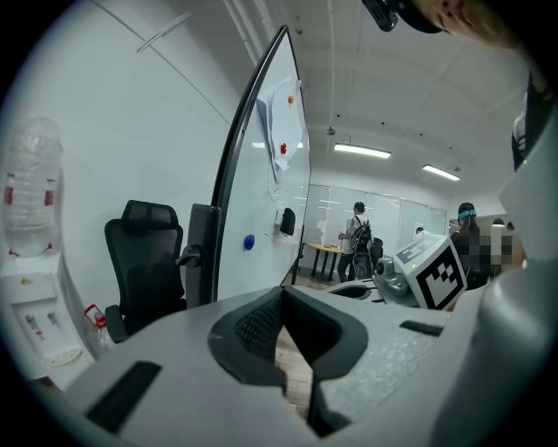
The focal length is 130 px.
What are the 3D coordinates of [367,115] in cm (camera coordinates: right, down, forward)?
(197.9, -241.3, 215.3)

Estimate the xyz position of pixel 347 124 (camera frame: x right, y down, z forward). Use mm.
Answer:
(1623, -2355, 2525)

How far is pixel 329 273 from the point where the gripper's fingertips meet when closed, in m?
3.460

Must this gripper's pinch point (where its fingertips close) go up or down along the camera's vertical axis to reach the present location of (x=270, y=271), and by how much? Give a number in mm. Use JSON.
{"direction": "down", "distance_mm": 112}

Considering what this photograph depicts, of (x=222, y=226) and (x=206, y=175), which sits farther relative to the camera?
(x=206, y=175)

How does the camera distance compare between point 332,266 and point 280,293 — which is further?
point 332,266

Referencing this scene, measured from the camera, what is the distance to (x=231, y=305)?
0.074 meters

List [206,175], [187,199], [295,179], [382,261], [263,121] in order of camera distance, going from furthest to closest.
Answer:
1. [206,175]
2. [187,199]
3. [295,179]
4. [263,121]
5. [382,261]

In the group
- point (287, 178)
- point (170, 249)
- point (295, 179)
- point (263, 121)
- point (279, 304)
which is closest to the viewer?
point (279, 304)

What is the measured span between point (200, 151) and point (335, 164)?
143.53 inches

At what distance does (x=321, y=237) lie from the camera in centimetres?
351.3

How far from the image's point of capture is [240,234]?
209 millimetres

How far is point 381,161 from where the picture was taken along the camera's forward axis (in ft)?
10.657

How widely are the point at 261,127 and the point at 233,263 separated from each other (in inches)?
9.52

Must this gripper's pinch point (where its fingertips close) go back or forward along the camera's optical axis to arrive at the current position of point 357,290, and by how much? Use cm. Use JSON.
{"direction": "forward", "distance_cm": 4.7}

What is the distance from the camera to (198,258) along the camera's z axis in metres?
0.124

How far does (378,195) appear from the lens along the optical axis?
3.263 meters

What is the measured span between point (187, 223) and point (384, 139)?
14.258ft

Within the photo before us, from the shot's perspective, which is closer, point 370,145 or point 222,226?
point 222,226

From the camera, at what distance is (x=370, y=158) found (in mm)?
3342

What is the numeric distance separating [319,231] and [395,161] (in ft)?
10.581

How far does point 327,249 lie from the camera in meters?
2.854

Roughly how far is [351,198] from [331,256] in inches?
67.57

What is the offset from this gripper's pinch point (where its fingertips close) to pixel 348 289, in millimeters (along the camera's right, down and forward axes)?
(90, 42, 55)

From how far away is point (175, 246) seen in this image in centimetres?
77.8

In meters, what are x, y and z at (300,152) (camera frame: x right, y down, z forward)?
(0.100, -0.341, 0.592)

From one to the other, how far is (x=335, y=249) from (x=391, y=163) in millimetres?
3263
